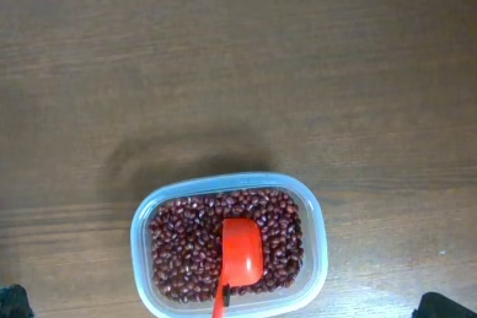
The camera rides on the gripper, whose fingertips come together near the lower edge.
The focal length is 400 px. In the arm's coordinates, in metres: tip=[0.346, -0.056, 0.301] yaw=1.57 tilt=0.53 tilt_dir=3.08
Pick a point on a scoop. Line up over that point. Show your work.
Scoop: pixel (242, 238)
Going straight down, the gripper lands at: (218, 233)
Error right in the picture ≈ 0.020 m
Error up in the picture ≈ -0.003 m
Picture right, in the arm's axes = (cos(yaw), sin(yaw)) = (cos(1.57), sin(1.57)) = (0.001, 1.000)
Picture up, in the arm's axes = (-sin(yaw), cos(yaw)) = (-1.000, 0.001)
Move = error right × picture right + error up × picture up = 0.020 × (0.001, 1.000) + (-0.003) × (-1.000, 0.001) = (0.003, 0.020) m
New position = tip + move = (0.346, -0.056) + (0.003, 0.020) = (0.349, -0.036) m
Distance to move = √(0.003² + 0.020²) = 0.02022 m
Lined up before the move (within 0.02 m)? 0.02022 ≥ 0.02, so no
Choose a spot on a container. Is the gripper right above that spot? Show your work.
Container: pixel (256, 306)
Going straight down, the gripper lands at: (218, 233)
Error right in the picture ≈ 0.032 m
Error up in the picture ≈ -0.059 m
Picture right, in the arm's axes = (cos(yaw), sin(yaw)) = (cos(1.57), sin(1.57)) = (0.001, 1.000)
Picture up, in the arm's axes = (-sin(yaw), cos(yaw)) = (-1.000, 0.001)
Move = error right × picture right + error up × picture up = 0.032 × (0.001, 1.000) + (-0.059) × (-1.000, 0.001) = (0.059, 0.032) m
New position = tip + move = (0.346, -0.056) + (0.059, 0.032) = (0.405, -0.024) m
Distance to move = √(0.059² + 0.032²) = 0.067 m
Lined up (within 0.02 m)? 0.067 ≥ 0.02, so no
